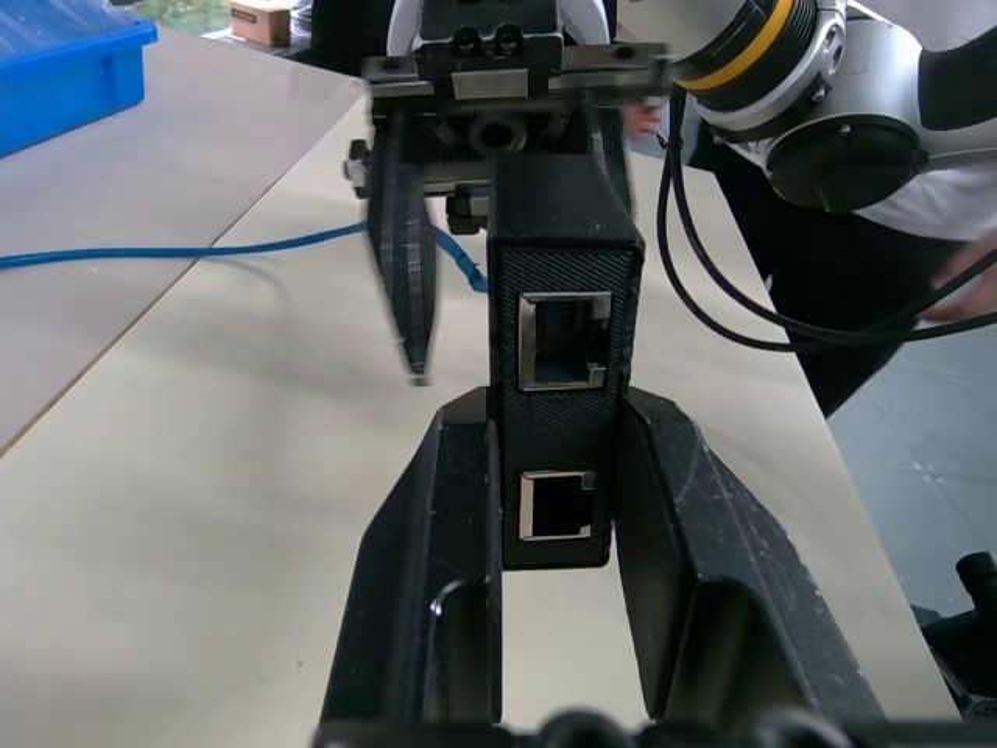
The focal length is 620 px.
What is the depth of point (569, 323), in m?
0.082
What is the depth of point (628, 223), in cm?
8.0
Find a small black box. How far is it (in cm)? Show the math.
Position in the image: (561, 295)
Opposite edges: (491, 360), (630, 360)
Span in the image = 630 - 491 = 139 px
Real span ≈ 1.9 cm
Depth = focal length · real span / span in the image = 620 · 1.9 / 139 = 8.5 cm
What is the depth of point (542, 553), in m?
0.093
